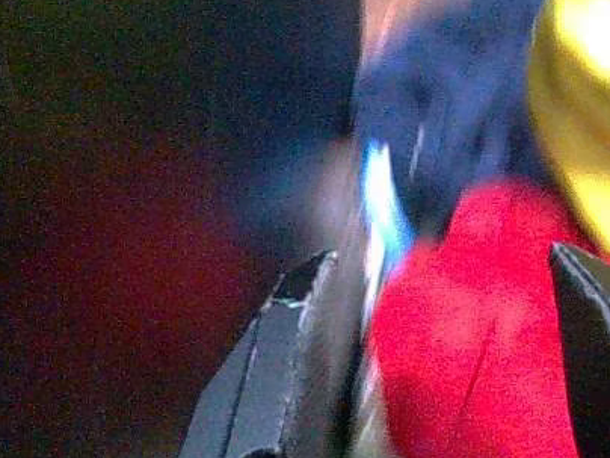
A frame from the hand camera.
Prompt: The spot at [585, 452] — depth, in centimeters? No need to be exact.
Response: About 9 centimeters from the camera.

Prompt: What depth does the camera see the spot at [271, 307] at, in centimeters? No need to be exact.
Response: 9 centimeters, roughly.

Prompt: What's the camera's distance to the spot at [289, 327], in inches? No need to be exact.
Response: Looks like 3 inches.

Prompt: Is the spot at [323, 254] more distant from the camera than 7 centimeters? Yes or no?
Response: yes

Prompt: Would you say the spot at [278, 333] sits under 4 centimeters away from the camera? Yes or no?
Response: no

